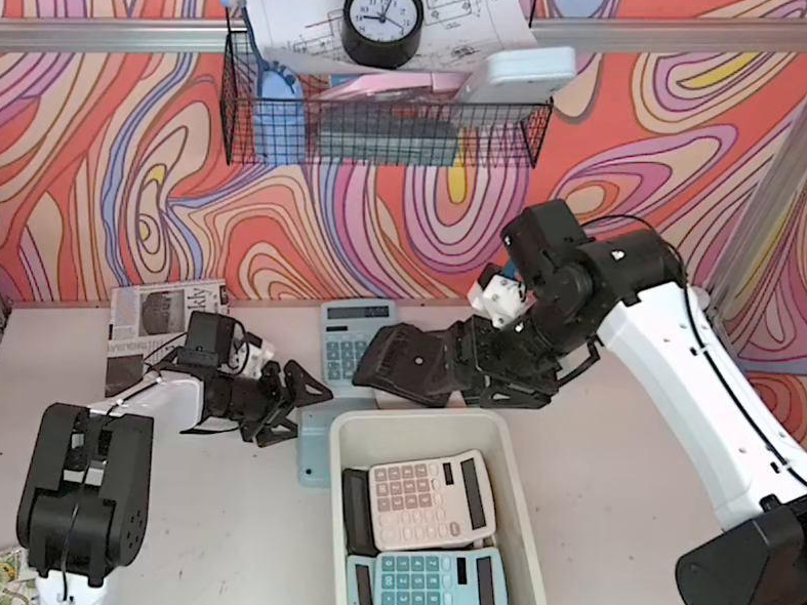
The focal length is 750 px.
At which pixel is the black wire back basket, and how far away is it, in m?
(270, 119), 0.809 m
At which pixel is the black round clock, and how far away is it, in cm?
(384, 17), 79.9 cm
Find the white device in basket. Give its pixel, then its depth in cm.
(518, 73), 71.1 cm
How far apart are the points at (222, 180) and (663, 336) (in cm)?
72.0
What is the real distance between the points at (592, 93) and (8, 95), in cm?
76.9
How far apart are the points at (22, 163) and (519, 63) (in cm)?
70.2
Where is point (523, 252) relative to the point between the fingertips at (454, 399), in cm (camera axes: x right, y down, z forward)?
3.9, -13.7, -13.3
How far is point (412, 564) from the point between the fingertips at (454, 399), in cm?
20.6
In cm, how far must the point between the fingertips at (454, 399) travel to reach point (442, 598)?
22.6
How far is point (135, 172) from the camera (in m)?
1.079
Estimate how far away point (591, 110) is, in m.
1.014
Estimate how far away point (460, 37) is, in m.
0.837
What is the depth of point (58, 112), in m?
1.003
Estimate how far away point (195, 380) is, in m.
0.807
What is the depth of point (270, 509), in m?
1.001
